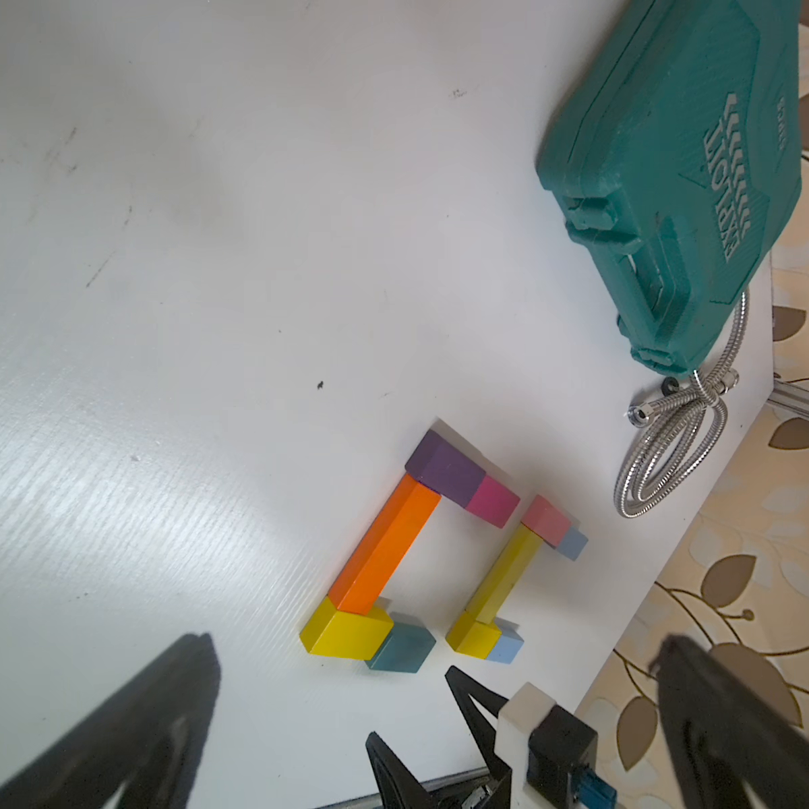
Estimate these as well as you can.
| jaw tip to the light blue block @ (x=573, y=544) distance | 39 centimetres |
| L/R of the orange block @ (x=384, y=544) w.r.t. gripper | left |
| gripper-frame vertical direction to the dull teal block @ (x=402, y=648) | down |
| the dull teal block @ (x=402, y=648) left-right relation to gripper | left |
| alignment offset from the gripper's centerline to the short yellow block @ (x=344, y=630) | left 6 centimetres, down 16 centimetres |
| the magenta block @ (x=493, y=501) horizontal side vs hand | right |
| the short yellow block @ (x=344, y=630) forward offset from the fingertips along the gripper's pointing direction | 13 centimetres |
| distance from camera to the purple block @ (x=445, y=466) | 29 centimetres |
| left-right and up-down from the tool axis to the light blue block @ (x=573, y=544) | right 14 centimetres, down 24 centimetres |
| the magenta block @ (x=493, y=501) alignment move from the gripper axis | right 4 centimetres, down 13 centimetres |
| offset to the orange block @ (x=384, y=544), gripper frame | left 3 centimetres, down 11 centimetres, forward 15 centimetres |
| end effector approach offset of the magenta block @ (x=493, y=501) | 21 centimetres |
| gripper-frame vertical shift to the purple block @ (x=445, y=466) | down 8 centimetres |
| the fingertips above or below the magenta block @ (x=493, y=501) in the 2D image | below |
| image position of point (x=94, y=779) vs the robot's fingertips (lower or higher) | lower |
